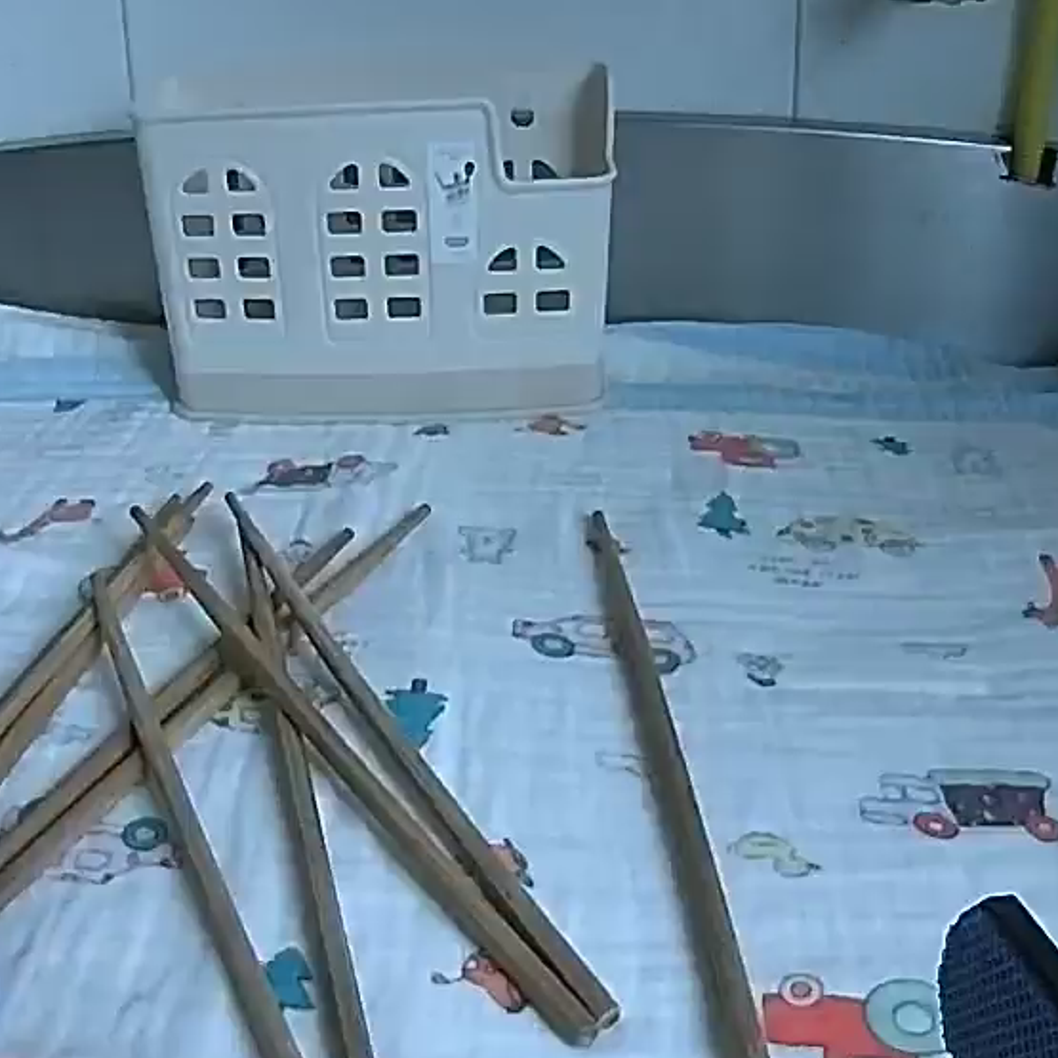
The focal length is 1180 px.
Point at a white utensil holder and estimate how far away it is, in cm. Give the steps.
Position in the image: (357, 260)
Opposite edges: (155, 255), (606, 238)
Apparent span = √((606 − 155)² + (255 − 238)²) = 451 px
Actual span ≈ 18.7 cm
Depth = focal length × actual span / apparent span = 1180 × 18.7 / 451 = 48.9 cm
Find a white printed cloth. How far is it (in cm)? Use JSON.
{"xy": [982, 630], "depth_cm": 36.1}
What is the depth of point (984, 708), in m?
0.328
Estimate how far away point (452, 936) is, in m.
0.269
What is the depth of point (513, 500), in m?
0.444
